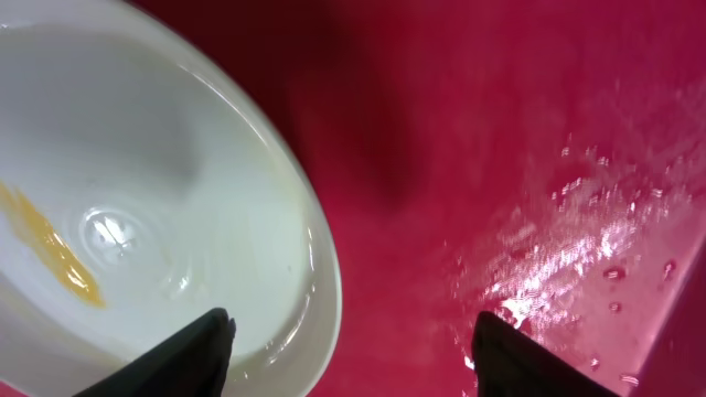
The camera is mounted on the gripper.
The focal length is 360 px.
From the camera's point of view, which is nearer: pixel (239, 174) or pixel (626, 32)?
pixel (626, 32)
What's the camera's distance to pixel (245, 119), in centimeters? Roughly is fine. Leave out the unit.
12
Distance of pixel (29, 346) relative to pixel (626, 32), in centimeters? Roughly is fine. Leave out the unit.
27
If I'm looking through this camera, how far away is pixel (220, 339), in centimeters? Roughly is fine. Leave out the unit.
9
